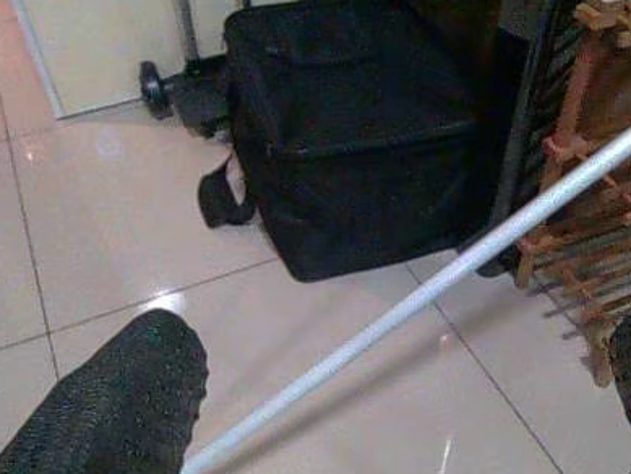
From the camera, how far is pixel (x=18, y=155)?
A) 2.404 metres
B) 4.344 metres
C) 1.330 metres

C)

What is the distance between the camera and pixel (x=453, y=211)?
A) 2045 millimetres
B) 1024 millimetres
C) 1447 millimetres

B)

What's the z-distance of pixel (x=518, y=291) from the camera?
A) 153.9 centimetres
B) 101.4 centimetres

B)

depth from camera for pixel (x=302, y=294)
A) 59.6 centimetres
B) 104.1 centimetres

B)

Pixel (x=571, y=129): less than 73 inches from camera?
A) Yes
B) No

A)

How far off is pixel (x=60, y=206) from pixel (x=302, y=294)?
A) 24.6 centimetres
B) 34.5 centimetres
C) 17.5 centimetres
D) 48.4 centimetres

D)

